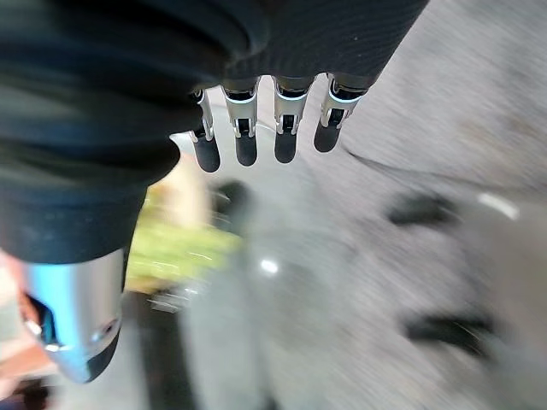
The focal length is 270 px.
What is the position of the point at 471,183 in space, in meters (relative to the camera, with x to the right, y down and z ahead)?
(0.432, -0.073, 0.562)

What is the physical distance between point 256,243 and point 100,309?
68.4 centimetres

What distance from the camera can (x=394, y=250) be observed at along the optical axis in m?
0.62

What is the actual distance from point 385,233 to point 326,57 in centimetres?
61.8

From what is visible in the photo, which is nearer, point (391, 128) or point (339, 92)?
point (339, 92)

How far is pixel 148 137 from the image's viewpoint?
0.05m

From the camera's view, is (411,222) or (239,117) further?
(411,222)

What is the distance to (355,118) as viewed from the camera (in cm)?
66.0

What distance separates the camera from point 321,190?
2.253 feet

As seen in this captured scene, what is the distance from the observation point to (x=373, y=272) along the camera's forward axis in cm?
64.0

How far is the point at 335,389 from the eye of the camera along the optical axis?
26.90 inches

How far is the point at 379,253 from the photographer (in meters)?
0.63

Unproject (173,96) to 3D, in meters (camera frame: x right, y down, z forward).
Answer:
(-0.017, -0.024, 0.054)

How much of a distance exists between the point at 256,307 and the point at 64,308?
734 mm

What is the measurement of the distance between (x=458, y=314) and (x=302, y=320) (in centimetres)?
34.1

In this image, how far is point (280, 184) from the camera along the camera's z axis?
2.386ft

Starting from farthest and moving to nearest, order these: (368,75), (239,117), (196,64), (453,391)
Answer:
(453,391) → (239,117) → (368,75) → (196,64)

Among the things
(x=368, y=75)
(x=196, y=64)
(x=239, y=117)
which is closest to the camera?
(x=196, y=64)

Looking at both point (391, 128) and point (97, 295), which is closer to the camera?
point (97, 295)

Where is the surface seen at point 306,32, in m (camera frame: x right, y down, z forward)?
(0.011, -0.046, 0.067)

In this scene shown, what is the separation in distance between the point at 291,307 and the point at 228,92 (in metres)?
0.67

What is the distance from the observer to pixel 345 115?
148 mm

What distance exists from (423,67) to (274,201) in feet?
1.49
